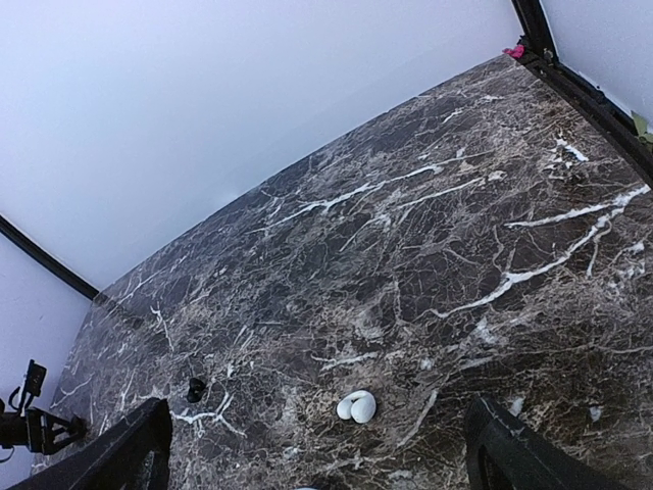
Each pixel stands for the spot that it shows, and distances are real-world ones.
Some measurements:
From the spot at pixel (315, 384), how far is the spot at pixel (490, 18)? about 49.1 cm
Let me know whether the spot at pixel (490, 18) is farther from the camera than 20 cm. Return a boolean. true
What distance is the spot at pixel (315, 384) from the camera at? about 25.3 cm
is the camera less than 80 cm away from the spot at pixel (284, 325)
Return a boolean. true
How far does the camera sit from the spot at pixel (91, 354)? about 61.4 cm
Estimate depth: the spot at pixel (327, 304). about 30.1 cm
